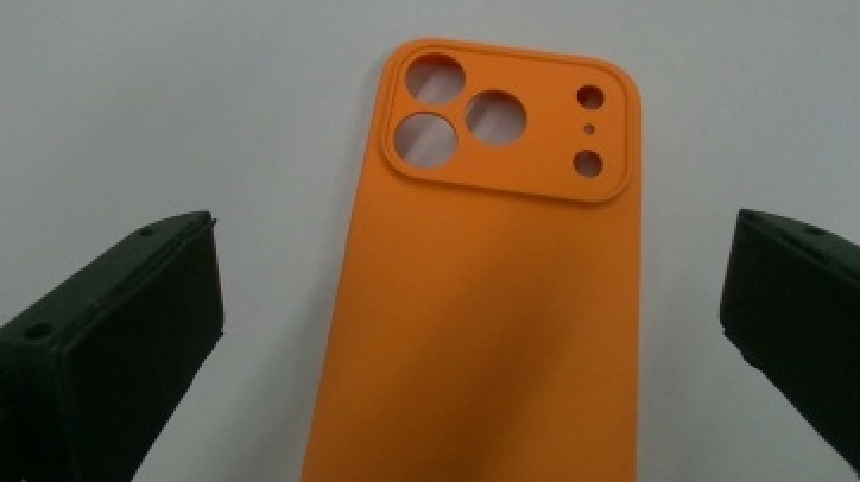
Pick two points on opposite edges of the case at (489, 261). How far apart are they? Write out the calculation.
Actual span ≈ 7.4 cm
Opposite edges: (346, 259), (641, 264)
Apparent span = sqrt((641 - 346)^2 + (264 - 259)^2) = 295 px
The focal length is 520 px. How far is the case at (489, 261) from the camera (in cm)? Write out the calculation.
Distance = focal length * actual span / apparent span = 520 * 7.4 / 295 = 13.0 cm
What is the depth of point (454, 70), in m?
0.150
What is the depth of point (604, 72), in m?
0.146
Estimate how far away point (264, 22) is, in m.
0.166
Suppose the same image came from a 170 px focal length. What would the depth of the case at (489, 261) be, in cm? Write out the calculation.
Distance = focal length * actual span / apparent span = 170 * 7.4 / 295 = 4.3 cm
